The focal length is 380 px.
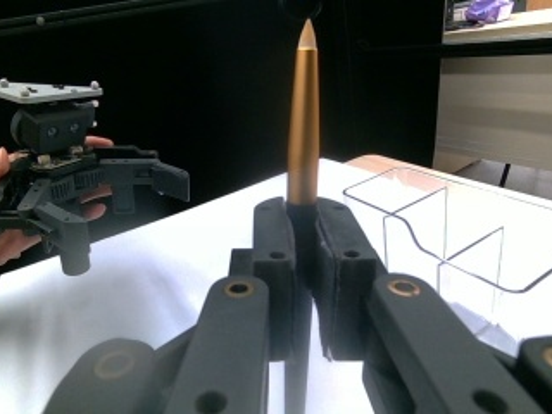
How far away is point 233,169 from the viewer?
145.3 centimetres

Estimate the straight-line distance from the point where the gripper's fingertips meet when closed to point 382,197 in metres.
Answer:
0.18

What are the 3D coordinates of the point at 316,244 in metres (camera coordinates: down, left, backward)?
(0.009, -0.010, -0.095)

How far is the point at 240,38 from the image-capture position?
133.2 cm

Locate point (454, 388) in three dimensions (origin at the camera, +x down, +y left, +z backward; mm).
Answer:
(23, -22, -47)

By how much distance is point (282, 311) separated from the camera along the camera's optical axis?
8.0 centimetres

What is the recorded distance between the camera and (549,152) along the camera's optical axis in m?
1.34

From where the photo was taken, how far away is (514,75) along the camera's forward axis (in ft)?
4.42

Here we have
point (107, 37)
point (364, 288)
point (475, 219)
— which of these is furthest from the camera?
point (107, 37)

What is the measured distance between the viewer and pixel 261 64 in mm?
1398

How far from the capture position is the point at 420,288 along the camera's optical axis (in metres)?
0.07

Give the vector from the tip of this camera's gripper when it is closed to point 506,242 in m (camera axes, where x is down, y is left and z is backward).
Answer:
(0.015, -0.136, -0.121)

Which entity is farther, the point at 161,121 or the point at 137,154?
the point at 161,121

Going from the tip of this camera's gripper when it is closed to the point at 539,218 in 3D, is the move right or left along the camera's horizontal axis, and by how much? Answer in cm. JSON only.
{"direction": "right", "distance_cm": 14.2}

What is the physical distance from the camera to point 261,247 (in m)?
0.08

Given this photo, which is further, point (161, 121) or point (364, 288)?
point (161, 121)

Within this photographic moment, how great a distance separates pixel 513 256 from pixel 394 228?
7.7cm

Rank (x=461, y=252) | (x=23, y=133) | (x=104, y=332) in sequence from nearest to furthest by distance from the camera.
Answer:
(x=461, y=252)
(x=23, y=133)
(x=104, y=332)

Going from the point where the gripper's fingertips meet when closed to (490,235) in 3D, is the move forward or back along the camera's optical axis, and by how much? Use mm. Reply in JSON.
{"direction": "forward", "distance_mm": 116}

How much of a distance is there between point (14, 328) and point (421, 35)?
1.30 m

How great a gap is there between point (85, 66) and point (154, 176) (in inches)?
38.42

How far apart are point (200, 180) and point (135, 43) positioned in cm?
50.0

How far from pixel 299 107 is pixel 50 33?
1.22m

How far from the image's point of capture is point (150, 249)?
0.45 m

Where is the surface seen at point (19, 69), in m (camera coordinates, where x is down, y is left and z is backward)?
(-0.379, 0.707, -1.005)

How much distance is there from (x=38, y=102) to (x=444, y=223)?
0.31 m

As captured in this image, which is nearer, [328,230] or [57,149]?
[328,230]
